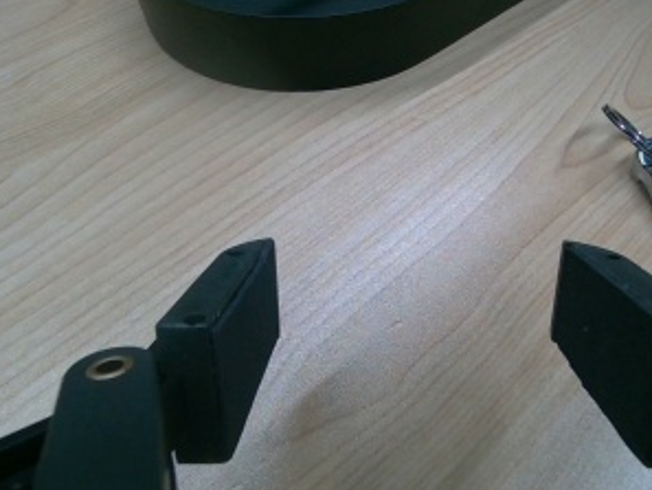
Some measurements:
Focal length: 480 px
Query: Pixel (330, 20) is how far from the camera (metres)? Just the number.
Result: 0.167
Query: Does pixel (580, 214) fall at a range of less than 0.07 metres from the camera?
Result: no
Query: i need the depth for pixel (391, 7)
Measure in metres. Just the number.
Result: 0.169
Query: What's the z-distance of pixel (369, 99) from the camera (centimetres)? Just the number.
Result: 18.3
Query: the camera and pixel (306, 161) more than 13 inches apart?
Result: no
